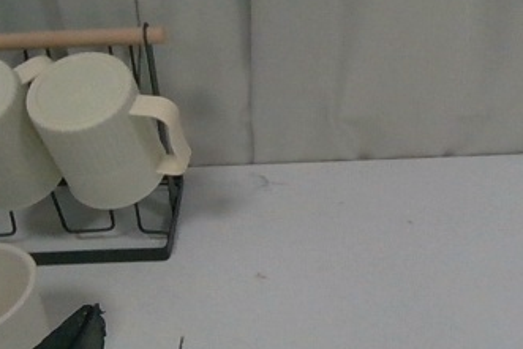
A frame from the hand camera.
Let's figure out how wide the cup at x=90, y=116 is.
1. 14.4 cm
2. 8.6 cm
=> 2
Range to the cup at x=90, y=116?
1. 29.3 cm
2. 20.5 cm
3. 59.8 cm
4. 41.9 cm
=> 4
